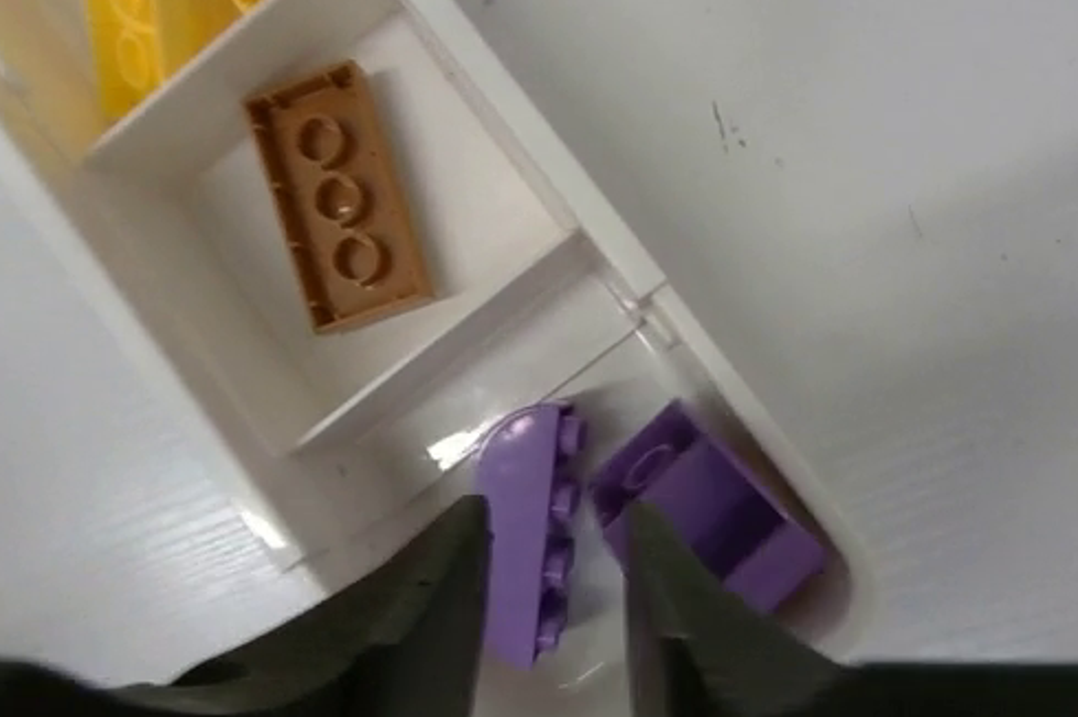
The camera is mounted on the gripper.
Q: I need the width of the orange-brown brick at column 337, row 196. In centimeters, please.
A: The orange-brown brick at column 337, row 196 is approximately 3.3 centimeters in width.
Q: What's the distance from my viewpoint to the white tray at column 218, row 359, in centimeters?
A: From the lens, the white tray at column 218, row 359 is about 19.9 centimeters away.
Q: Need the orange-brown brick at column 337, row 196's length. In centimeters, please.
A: The physical length of the orange-brown brick at column 337, row 196 comes to roughly 6.5 centimeters.
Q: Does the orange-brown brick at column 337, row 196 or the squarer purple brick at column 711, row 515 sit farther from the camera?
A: Of the orange-brown brick at column 337, row 196 and the squarer purple brick at column 711, row 515, the more distant from the viewpoint is the orange-brown brick.
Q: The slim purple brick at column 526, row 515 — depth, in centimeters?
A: In camera coordinates, the slim purple brick at column 526, row 515 has a depth of 20.2 centimeters.
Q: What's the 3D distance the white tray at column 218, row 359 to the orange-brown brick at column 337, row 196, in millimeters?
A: The distance of the white tray at column 218, row 359 from the orange-brown brick at column 337, row 196 is about 55 millimeters.
